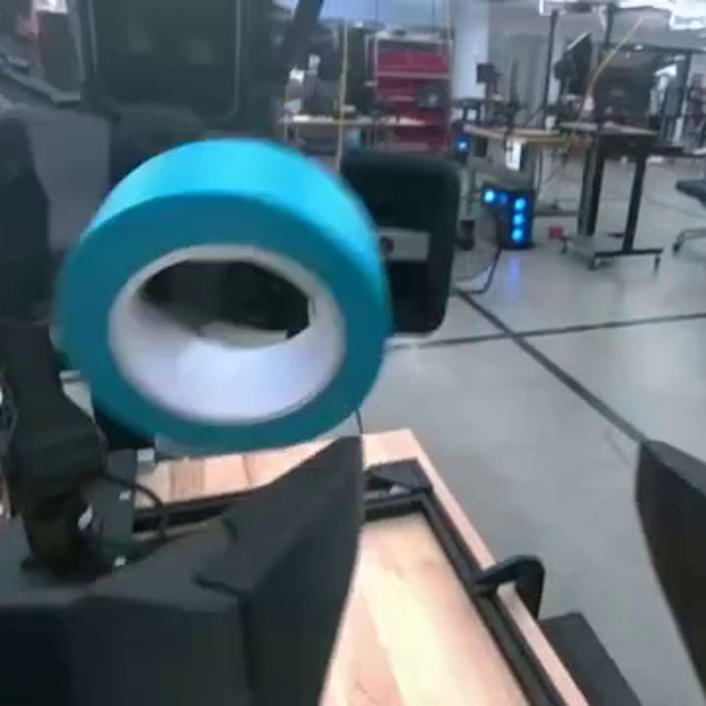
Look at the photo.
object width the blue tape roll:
60 mm.
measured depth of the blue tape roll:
110 mm.
